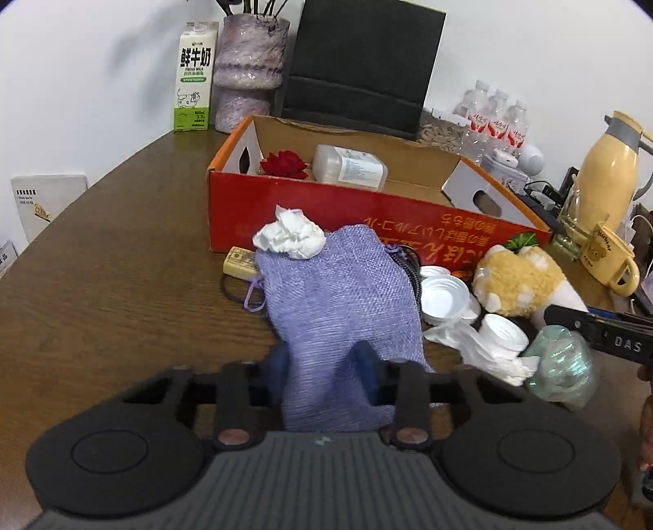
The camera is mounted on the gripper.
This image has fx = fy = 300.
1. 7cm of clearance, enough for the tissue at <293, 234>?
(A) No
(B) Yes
B
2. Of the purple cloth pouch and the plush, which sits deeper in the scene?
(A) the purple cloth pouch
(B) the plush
B
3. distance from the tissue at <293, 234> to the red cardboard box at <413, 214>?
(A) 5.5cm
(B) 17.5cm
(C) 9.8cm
C
